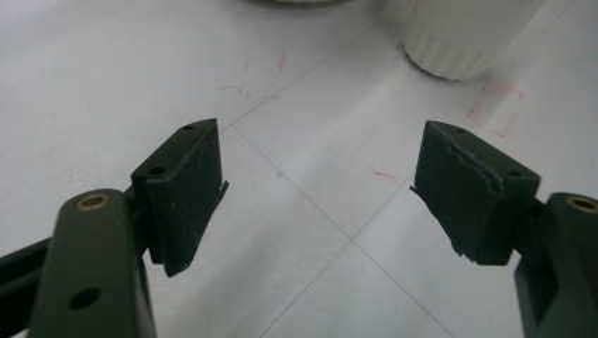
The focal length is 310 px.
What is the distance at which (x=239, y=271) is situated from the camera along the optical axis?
138 millimetres

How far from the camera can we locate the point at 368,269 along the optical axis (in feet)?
0.465

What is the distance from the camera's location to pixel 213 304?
0.130 m

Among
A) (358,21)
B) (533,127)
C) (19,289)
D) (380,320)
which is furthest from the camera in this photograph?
(358,21)

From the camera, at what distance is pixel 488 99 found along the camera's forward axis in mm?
197

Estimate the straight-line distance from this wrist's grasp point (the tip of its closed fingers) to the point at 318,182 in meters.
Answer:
0.056

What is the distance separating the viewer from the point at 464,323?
0.133m

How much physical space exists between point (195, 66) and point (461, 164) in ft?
0.574

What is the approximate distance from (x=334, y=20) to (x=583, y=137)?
7.00 inches

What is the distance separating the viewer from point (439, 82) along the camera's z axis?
0.202 m

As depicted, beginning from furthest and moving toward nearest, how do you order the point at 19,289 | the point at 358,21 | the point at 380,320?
the point at 358,21 > the point at 380,320 > the point at 19,289

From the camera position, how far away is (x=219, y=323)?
127 millimetres

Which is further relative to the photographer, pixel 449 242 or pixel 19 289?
pixel 449 242

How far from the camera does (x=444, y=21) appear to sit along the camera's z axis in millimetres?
168

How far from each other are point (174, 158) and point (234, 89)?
0.117 m

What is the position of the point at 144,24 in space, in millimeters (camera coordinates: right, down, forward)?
(-108, -101, 212)

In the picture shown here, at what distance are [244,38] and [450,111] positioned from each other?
0.144 meters

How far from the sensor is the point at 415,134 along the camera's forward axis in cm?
18.1

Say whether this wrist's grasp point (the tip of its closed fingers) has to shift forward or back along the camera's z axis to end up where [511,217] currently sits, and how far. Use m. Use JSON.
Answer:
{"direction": "back", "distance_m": 0.042}

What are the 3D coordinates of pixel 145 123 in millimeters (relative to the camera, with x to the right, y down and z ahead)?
(-87, -26, 172)

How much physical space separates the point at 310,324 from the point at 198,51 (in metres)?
0.177

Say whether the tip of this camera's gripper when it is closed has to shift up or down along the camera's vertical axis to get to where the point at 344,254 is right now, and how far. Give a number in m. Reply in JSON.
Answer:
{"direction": "down", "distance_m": 0.045}

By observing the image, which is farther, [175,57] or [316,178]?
[175,57]

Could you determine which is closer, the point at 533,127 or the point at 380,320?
the point at 380,320

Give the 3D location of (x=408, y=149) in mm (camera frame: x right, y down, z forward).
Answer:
(63, -11, 176)

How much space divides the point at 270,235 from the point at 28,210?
0.115m

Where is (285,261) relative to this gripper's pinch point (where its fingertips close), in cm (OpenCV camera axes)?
(-1.1, 4.7, 3.4)
